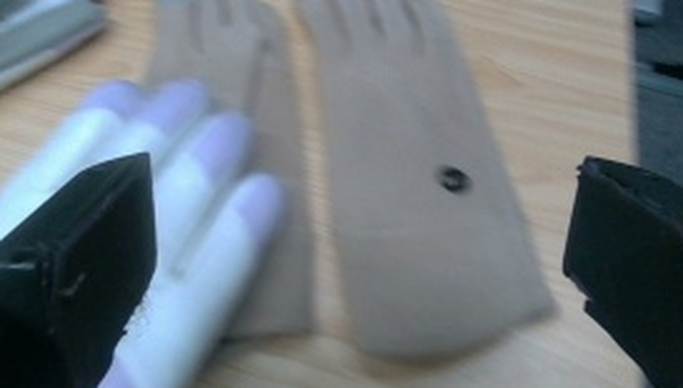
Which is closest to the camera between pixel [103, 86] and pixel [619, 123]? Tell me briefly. Should be pixel [103, 86].
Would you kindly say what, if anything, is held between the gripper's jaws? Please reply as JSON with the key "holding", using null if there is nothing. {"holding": null}
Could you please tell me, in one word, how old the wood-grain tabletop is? Unknown
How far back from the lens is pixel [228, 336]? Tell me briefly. I'd say 0.216 meters.
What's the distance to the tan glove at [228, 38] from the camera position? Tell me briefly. Close to 0.289 meters.
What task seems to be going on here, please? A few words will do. Possibly sorting or picking up gloves
